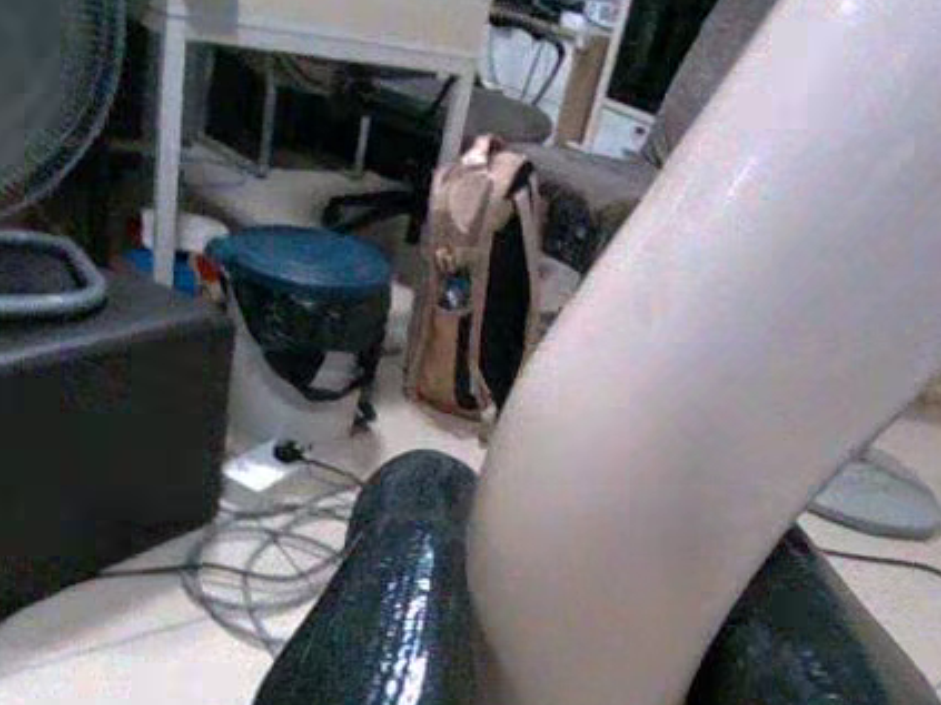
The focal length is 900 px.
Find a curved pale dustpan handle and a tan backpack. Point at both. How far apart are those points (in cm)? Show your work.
Curved pale dustpan handle: at (688, 370), depth ≈ 5.9 cm
Tan backpack: at (474, 328), depth ≈ 141.0 cm
Gap in the image plane ≈ 17.4 cm
Depth gap = 141.0 − 5.9 = 135.1 cm
Total distance = √(gap in the image plane² + depth gap²) = √(17.4² + 135.1²) = 136.2 cm
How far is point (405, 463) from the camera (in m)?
0.10
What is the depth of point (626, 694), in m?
0.07
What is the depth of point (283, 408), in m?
1.23
